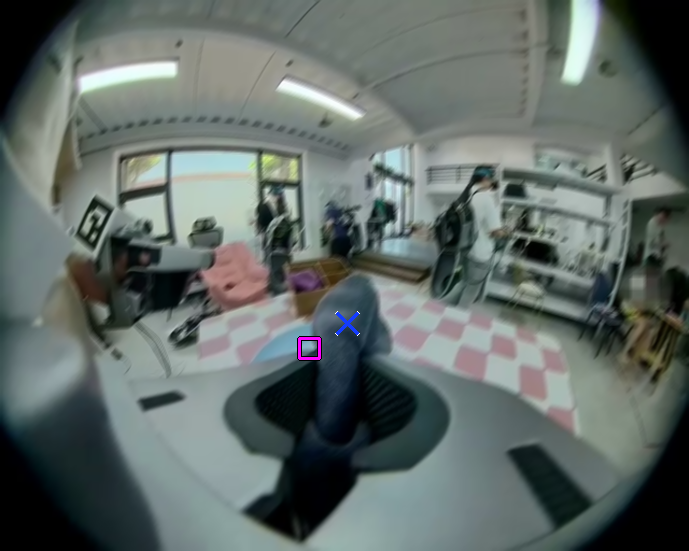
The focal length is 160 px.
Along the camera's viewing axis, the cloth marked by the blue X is 0.3 ft out.
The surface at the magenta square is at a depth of 1.0 ft.
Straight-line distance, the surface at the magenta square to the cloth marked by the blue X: 0.8 ft.
